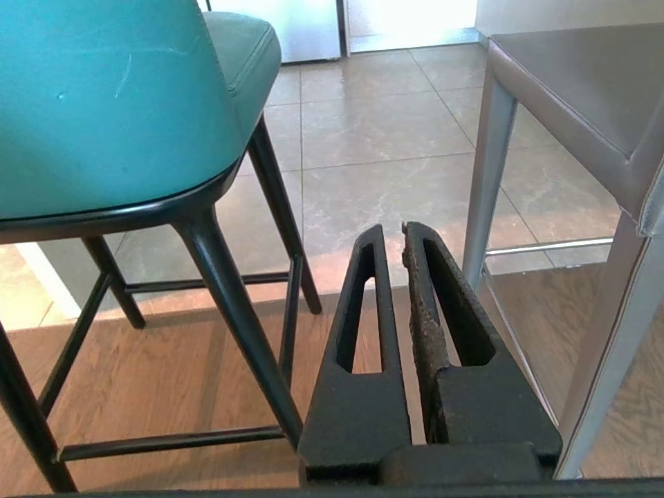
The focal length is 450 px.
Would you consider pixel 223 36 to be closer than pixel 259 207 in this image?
Yes

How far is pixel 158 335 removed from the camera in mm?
991

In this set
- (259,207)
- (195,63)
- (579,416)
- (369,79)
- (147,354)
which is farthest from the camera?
(369,79)

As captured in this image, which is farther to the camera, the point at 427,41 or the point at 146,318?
the point at 427,41

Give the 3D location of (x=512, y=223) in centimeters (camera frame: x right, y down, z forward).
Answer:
(49.0, -7.0, 117.0)

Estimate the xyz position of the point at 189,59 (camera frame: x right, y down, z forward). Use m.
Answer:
(-0.099, -0.132, 0.317)

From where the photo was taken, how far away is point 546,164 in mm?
1379

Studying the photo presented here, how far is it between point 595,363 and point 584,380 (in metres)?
0.037

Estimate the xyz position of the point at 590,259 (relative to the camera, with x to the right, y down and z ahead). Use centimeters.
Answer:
(63.1, 2.5, 103.7)

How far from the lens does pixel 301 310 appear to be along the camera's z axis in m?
1.007

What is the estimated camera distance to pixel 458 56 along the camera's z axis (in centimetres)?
223.4

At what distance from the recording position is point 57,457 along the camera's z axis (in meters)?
0.662

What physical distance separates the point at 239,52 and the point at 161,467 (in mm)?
673

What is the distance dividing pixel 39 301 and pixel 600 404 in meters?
1.201

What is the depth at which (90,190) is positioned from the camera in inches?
13.78

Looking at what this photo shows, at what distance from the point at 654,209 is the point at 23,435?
2.528ft

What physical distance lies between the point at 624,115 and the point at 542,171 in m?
1.063

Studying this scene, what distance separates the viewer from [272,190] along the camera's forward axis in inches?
29.00

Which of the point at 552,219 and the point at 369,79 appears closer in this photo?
the point at 552,219

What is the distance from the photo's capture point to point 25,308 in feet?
3.632

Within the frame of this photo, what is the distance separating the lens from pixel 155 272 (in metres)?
1.153

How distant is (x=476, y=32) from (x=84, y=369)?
2376 millimetres

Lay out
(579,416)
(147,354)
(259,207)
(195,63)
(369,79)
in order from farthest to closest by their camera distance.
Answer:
1. (369,79)
2. (259,207)
3. (147,354)
4. (579,416)
5. (195,63)
